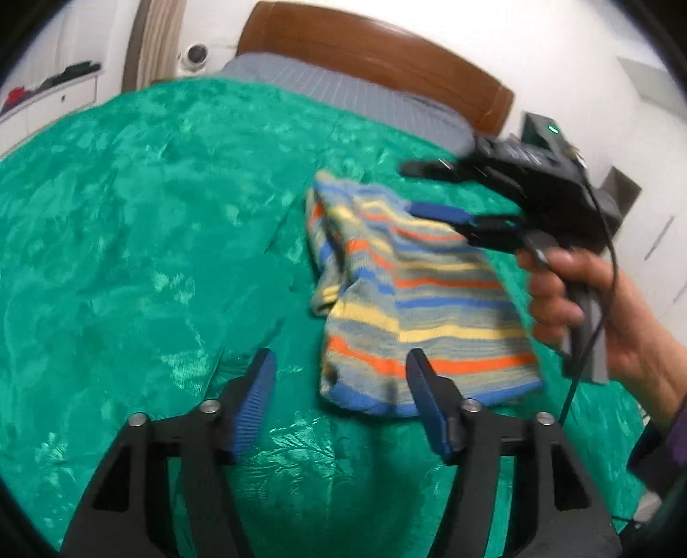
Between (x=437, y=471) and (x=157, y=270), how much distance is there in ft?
0.69

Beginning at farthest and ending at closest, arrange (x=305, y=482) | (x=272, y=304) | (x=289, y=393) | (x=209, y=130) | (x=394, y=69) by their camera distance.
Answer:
(x=394, y=69) → (x=209, y=130) → (x=272, y=304) → (x=289, y=393) → (x=305, y=482)

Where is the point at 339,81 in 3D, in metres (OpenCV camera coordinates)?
(-0.008, -0.998, 1.017)

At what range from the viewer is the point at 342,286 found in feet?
0.55

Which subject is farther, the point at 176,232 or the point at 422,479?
the point at 176,232

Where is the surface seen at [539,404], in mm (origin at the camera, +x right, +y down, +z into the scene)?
(182, 110, 171)

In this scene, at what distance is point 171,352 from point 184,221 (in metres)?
0.11

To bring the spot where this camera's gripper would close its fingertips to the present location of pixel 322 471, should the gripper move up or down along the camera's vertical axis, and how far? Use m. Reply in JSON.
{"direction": "down", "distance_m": 0.053}

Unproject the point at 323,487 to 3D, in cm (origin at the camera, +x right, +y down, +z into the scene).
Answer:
(-0.8, 9.4, 9.5)

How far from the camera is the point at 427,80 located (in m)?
1.16

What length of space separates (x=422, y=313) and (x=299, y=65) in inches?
57.94

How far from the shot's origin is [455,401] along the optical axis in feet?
0.26

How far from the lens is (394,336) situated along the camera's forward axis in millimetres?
157

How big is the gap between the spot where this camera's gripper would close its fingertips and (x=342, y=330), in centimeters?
1.7

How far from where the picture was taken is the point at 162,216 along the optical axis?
0.560 ft

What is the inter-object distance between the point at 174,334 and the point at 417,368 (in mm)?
123

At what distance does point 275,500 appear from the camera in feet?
0.28

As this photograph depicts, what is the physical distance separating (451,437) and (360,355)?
0.08 metres

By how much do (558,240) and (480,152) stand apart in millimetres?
78

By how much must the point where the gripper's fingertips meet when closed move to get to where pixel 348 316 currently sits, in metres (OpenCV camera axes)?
(0.005, -0.016, 0.019)

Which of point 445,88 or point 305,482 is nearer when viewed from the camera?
point 305,482

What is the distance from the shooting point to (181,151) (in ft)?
0.81

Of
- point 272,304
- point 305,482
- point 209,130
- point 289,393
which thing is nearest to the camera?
point 305,482

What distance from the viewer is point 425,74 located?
114.1 centimetres

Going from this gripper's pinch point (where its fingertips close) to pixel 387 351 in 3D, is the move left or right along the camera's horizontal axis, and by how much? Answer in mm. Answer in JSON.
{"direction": "right", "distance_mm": 28}

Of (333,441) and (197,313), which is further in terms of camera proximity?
(197,313)

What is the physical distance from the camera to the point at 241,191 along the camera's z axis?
0.737ft
